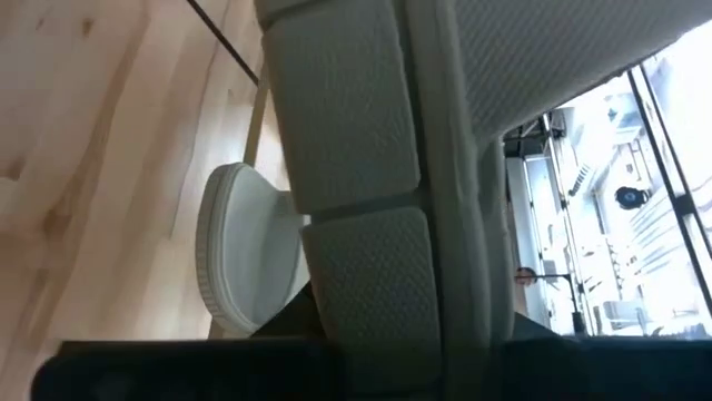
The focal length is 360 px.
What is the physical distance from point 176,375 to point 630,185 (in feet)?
14.22

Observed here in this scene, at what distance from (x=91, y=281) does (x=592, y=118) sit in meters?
4.30

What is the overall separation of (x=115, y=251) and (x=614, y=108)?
4302 mm

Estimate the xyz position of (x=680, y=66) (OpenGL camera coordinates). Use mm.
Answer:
(2187, 880, -2418)

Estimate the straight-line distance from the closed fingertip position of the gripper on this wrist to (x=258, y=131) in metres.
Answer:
0.23

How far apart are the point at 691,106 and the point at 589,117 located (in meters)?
1.35

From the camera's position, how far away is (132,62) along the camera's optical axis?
0.36m

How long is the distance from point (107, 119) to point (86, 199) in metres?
0.08

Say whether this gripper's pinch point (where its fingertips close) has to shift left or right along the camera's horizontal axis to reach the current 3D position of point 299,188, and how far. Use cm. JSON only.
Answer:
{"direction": "left", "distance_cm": 2.0}

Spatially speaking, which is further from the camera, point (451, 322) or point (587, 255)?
point (587, 255)

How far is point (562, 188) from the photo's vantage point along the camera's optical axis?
3688mm

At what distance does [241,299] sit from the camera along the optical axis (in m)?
0.22

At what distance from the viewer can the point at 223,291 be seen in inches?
8.28

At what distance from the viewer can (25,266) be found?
0.844 ft

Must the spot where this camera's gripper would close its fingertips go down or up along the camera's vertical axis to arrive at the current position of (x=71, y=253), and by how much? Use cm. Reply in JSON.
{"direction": "down", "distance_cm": 2.6}

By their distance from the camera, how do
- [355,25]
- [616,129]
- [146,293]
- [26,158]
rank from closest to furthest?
1. [355,25]
2. [26,158]
3. [146,293]
4. [616,129]

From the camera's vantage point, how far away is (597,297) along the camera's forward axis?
3.54 meters

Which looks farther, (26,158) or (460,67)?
(26,158)

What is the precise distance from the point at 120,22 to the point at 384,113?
41.3cm

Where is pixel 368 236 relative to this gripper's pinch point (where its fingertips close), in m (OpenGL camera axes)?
(-0.008, 0.012, 0.050)

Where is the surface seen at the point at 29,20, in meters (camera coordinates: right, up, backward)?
(-0.252, 0.137, -0.280)

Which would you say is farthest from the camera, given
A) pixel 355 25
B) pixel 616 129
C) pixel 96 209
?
pixel 616 129

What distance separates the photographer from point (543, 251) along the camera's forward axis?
3.68 metres

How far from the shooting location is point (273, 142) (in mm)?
319

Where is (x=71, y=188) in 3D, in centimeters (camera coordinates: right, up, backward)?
(-23.1, 0.7, -29.4)

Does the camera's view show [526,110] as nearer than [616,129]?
Yes

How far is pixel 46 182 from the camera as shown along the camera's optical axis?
277 mm
